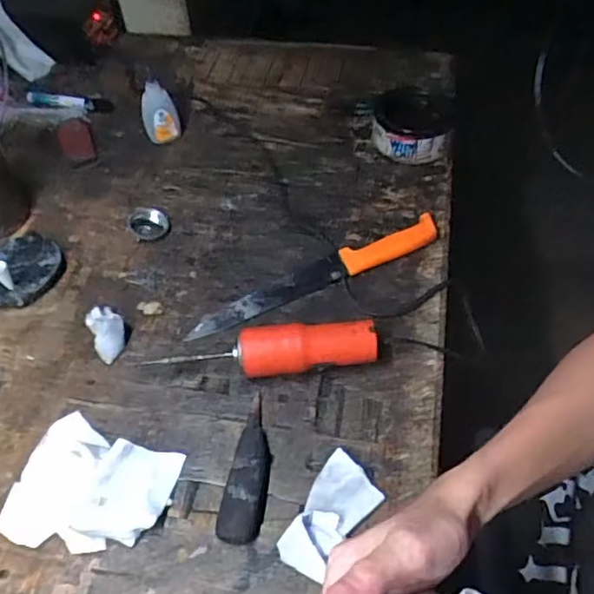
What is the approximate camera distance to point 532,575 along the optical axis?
51.3 centimetres

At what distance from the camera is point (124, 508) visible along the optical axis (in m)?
0.477

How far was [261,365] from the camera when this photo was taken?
1.775ft

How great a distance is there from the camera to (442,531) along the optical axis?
1.106ft

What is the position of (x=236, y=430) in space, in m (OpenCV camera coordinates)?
(-0.054, 0.120, 0.536)

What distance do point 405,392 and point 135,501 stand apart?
25.4 centimetres

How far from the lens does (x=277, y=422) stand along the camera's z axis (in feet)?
1.765

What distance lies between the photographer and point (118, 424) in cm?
54.0

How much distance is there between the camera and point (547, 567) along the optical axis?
0.508m

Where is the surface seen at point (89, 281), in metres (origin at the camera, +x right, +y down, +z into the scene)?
(-0.228, -0.017, 0.655)

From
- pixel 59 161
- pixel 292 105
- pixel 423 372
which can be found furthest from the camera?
pixel 292 105

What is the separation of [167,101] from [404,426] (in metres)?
0.524

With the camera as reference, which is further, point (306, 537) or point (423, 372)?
point (423, 372)

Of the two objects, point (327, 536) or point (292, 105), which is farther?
point (292, 105)

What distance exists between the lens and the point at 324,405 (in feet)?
1.804

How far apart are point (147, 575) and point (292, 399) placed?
0.615 ft

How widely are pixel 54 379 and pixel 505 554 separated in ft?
1.470

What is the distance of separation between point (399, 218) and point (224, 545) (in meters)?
0.405

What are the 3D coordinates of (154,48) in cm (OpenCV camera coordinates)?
(-22.3, -38.9, 93.2)

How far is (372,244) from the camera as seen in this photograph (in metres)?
0.653

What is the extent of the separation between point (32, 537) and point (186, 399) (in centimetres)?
16.6

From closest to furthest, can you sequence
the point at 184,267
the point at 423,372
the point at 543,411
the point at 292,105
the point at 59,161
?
the point at 543,411 → the point at 423,372 → the point at 184,267 → the point at 59,161 → the point at 292,105

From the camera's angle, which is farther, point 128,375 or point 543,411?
point 128,375
